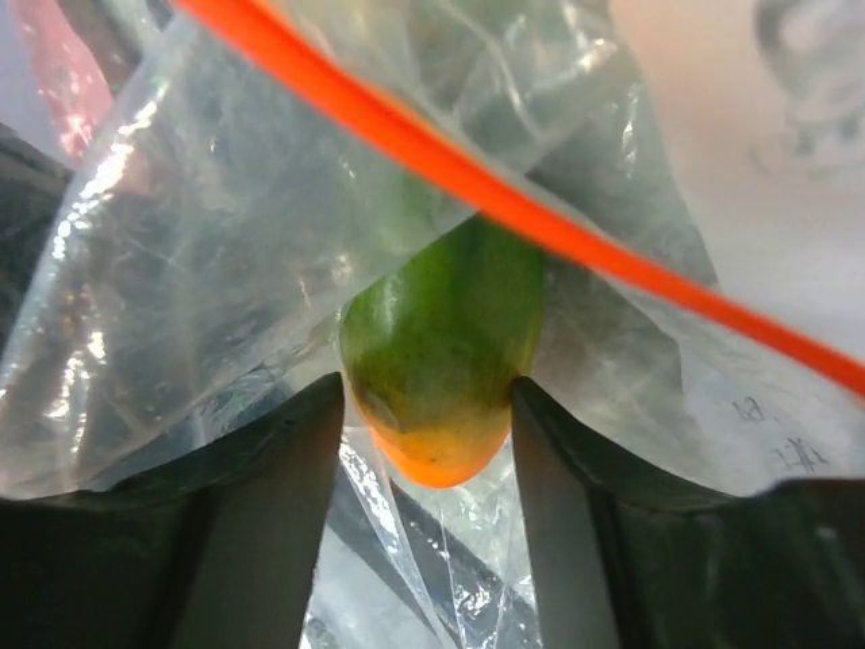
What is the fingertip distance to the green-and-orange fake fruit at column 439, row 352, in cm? 2.0 centimeters in a straight line.
